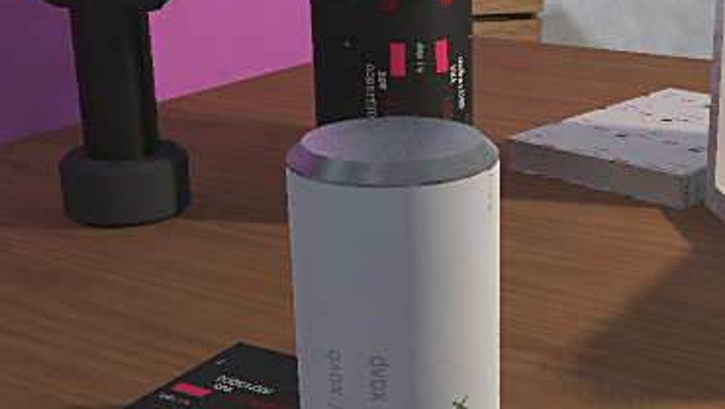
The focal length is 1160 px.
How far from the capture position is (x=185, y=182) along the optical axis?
669 mm

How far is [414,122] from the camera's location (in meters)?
0.307

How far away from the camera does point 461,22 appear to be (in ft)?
2.027

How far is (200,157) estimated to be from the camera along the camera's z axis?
2.578ft

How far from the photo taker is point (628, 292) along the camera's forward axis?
534 mm

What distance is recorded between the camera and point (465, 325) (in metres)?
0.285

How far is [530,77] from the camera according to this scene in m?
1.002

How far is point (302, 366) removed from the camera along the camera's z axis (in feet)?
0.985
